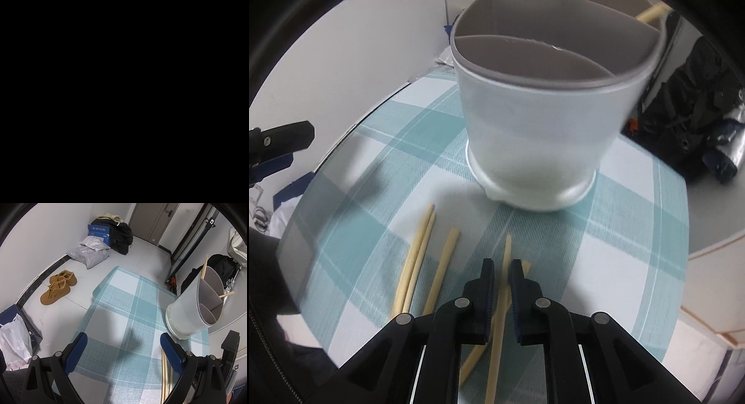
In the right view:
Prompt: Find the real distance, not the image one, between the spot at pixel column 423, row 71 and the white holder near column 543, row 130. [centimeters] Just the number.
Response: 116.8

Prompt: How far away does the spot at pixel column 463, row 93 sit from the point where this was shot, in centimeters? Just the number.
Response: 8.2

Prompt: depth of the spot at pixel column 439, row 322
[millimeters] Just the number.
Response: 63

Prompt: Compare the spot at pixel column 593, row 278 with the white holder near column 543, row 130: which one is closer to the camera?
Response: white holder near column 543, row 130

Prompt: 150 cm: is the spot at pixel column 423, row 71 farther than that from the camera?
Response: Nope

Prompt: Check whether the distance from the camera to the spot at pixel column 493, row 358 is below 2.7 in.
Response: Nope

